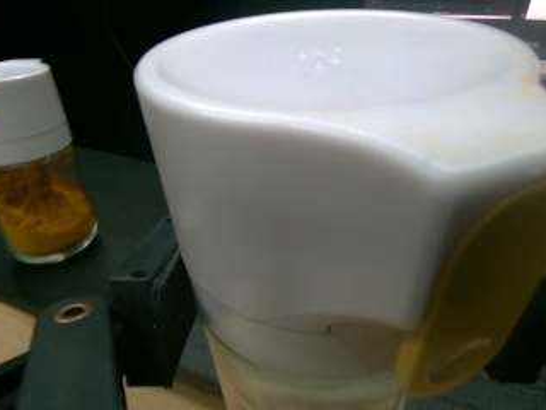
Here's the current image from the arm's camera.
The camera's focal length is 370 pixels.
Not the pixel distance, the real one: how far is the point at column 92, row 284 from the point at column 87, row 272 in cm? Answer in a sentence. From the point at column 92, row 284 to the point at column 87, row 272 it is 1.3 centimetres.
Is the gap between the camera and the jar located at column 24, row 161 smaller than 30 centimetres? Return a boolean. True
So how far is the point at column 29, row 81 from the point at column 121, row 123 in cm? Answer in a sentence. The point at column 29, row 81 and the point at column 121, row 123 are 131.4 centimetres apart.
